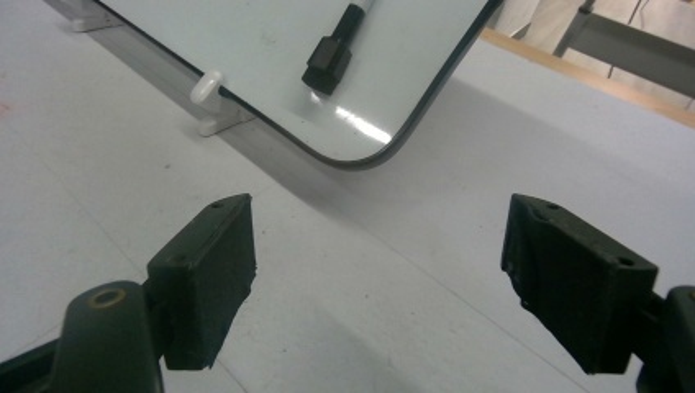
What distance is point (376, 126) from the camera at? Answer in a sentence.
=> I'd estimate 17.3 cm.
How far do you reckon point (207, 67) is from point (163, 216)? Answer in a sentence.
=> That's roughly 9.4 cm.
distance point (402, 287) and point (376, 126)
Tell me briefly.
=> Best guess: 7.8 cm.
